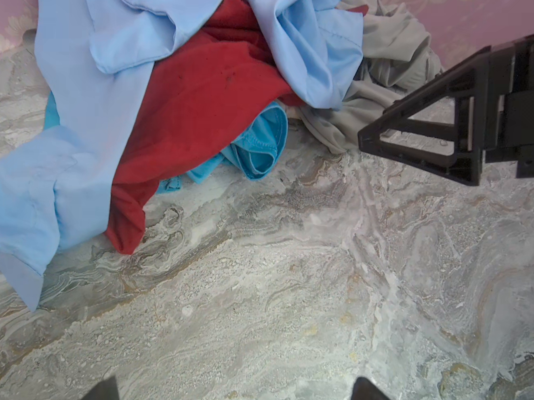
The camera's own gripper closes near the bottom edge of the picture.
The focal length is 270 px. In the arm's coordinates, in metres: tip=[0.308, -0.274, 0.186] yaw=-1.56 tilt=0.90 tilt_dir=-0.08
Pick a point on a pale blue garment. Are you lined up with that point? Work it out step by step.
Pale blue garment: at (314, 34)
Spot straight below the gripper: (208, 380)
Offset right in the picture ≈ 0.091 m
Offset up in the picture ≈ 0.299 m
Picture right, in the arm's axes = (cos(yaw), sin(yaw)) = (cos(-1.56), sin(-1.56)) = (0.011, -1.000)
Picture up, in the arm's axes = (-sin(yaw), cos(yaw)) = (1.000, 0.011)
Move = offset right × picture right + offset up × picture up = 0.091 × (0.011, -1.000) + 0.299 × (1.000, 0.011) = (0.300, -0.088) m
New position = tip + move = (0.308, -0.274) + (0.300, -0.088) = (0.608, -0.362) m
Length of the move = √(0.300² + (-0.088)²) = 0.313 m
Lined up (within 0.02 m)? 0.313 ≥ 0.02, so no
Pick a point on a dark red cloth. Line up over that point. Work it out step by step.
Dark red cloth: at (214, 84)
Spot straight below the gripper: (208, 380)
Offset right in the picture ≈ -0.009 m (measured parallel to the ground, though from here the point appears right of the landing spot)
Offset up in the picture ≈ 0.225 m
Picture right, in the arm's axes = (cos(yaw), sin(yaw)) = (cos(-1.56), sin(-1.56)) = (0.011, -1.000)
Picture up, in the arm's axes = (-sin(yaw), cos(yaw)) = (1.000, 0.011)
Move = offset right × picture right + offset up × picture up = -0.009 × (0.011, -1.000) + 0.225 × (1.000, 0.011) = (0.225, 0.011) m
New position = tip + move = (0.308, -0.274) + (0.225, 0.011) = (0.533, -0.263) m
Length of the move = √(0.225² + 0.011²) = 0.225 m
Lined up already (within 0.02 m)? 0.225 ≥ 0.02, so no
